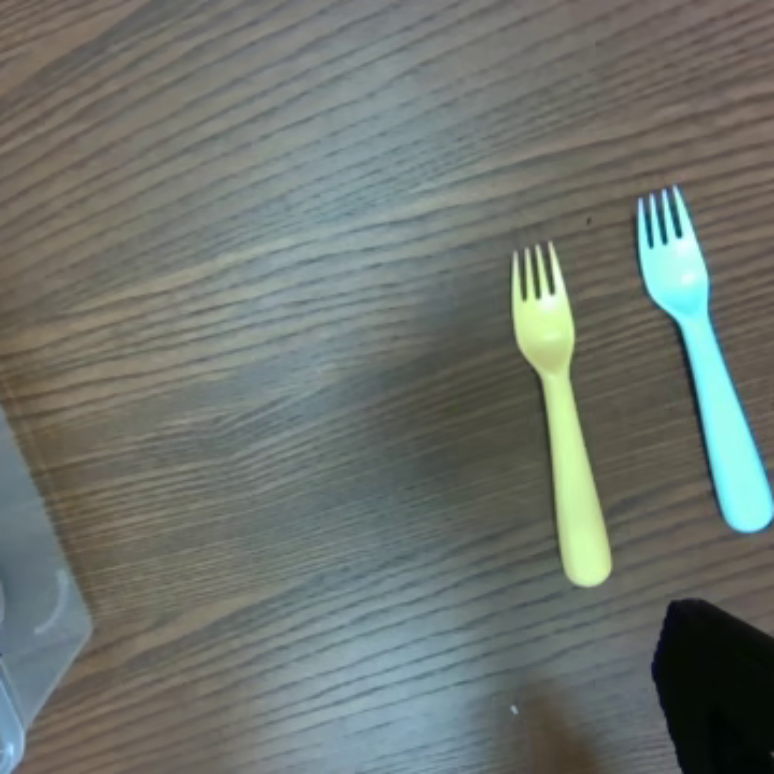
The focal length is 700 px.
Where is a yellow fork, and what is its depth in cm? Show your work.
Pixel: (542, 314)
Edges: (531, 249), (587, 586)
Size in the image = √((587 − 531)² + (586 − 249)²) = 342 px
Actual size ≈ 15.8 cm
Depth = focal length × actual size / size in the image = 700 × 15.8 / 342 = 32.3 cm
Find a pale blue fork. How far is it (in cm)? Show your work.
Pixel: (671, 254)
Edges: (652, 195), (750, 531)
Size in the image = √((750 − 652)² + (531 − 195)²) = 350 px
Actual size ≈ 15.7 cm
Depth = focal length × actual size / size in the image = 700 × 15.7 / 350 = 31.4 cm
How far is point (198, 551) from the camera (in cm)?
35.4
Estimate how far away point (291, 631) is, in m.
0.355
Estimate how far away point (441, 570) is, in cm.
34.0
